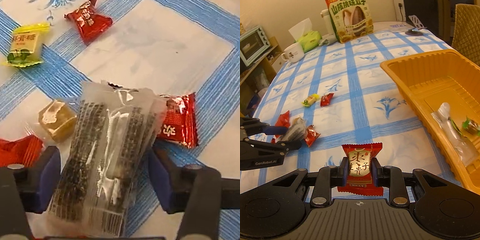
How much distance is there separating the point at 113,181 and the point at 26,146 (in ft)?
0.182

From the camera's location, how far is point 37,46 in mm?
219

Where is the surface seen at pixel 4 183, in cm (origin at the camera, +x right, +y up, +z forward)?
(-3.5, -2.1, 9.1)

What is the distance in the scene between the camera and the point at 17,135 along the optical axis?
196 mm

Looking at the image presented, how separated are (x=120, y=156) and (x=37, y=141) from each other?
52 mm

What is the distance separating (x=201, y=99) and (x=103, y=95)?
0.222ft

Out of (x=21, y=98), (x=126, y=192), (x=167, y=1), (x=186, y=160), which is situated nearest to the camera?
(x=126, y=192)

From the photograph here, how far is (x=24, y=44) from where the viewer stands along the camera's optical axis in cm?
21.6

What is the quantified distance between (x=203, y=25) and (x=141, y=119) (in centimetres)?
11.1

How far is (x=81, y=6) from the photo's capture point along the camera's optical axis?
22.4cm

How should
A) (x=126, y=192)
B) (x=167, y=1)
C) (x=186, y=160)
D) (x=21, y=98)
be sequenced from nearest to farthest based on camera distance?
(x=126, y=192) < (x=186, y=160) < (x=21, y=98) < (x=167, y=1)

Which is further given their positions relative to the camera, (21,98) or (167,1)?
(167,1)

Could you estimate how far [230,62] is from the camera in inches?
8.21

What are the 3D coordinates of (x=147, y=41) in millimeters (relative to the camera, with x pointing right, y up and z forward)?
(21, 57, 223)

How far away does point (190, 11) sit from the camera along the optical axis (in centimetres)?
23.4

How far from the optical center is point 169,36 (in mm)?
224

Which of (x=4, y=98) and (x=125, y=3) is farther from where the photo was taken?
(x=125, y=3)

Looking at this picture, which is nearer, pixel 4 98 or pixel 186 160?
pixel 186 160

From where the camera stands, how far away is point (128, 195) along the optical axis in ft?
0.502

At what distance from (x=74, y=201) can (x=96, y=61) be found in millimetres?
105

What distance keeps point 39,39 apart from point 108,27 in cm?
5.4

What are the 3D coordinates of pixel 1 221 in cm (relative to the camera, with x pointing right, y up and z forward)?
(-2.9, -2.6, 7.2)
